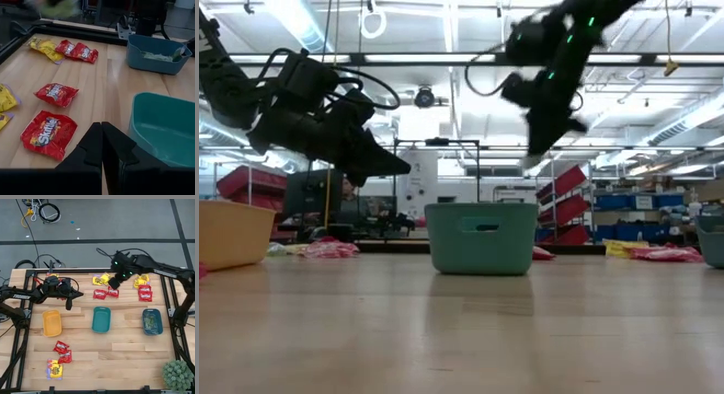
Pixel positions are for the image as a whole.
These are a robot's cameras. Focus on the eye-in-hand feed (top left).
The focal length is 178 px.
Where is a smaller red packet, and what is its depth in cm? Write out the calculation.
Position in the image: (56, 94)
Endpoints: (40, 89), (72, 98)
Span in the image = √((72 - 40)² + (98 - 89)²) = 33 px
Actual span ≈ 5.8 cm
Distance = focal length × actual span / span in the image = 178 × 5.8 / 33 = 31.3 cm
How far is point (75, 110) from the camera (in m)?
0.31
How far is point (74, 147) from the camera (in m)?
0.25
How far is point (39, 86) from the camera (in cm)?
35.6
